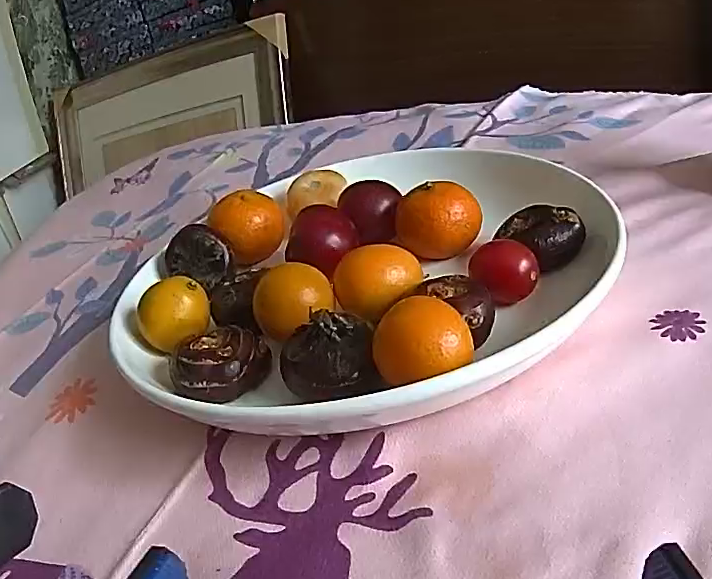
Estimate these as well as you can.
What depth would a depth sensor at the camera report for the surface at (153,37)? Use centimetres.

138.8 cm

How far is the surface at (504,201) from where the picture was taken? Use centimetres.

35.4 cm

If you stretched a string from the surface at (309,315) straight to the surface at (702,156), how long would it be? Use centimetres.

32.7 cm

is the surface at (309,315) nearer to camera compared to the surface at (455,2)

Yes

How far does the surface at (409,247) lie from the point of view of this shot? Use centimetres.

32.6 cm

How far is the surface at (409,247) to the surface at (153,37)? Use centimetres.

133.8 cm

If I'm looking through this camera, how far away is the surface at (702,156)? Use centimetres.

39.4 cm

Is the surface at (495,65) more distant from the camera than 200 cm?

No

